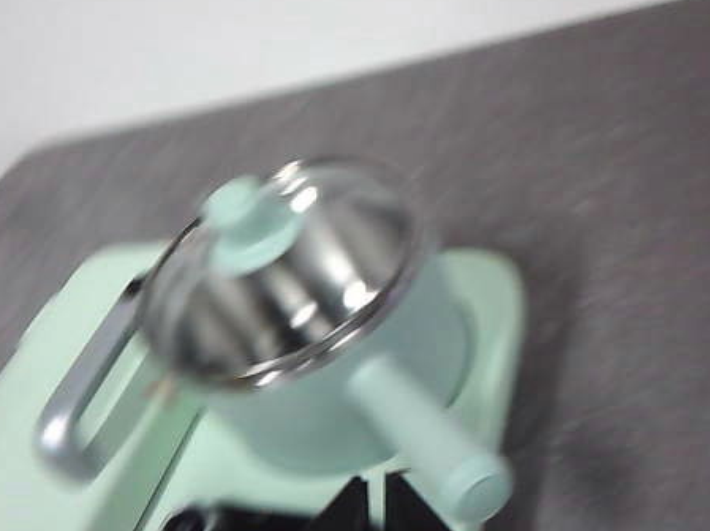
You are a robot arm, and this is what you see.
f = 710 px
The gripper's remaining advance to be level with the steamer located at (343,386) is 18.2 cm.
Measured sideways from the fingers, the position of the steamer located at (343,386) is 1.4 cm left.
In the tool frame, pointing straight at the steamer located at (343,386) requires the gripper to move down.
